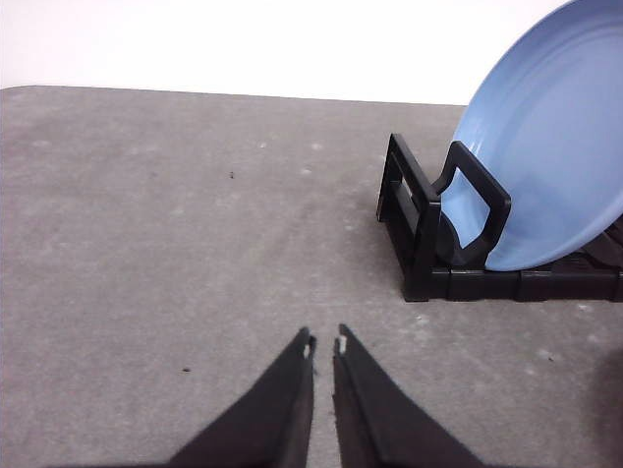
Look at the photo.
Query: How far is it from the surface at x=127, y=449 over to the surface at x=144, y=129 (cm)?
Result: 43
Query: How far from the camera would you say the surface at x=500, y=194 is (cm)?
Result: 29
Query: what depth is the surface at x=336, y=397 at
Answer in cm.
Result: 11
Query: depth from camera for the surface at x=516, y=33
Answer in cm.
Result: 67
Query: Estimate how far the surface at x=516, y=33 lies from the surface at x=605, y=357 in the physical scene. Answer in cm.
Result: 55
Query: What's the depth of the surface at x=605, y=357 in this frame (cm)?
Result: 28
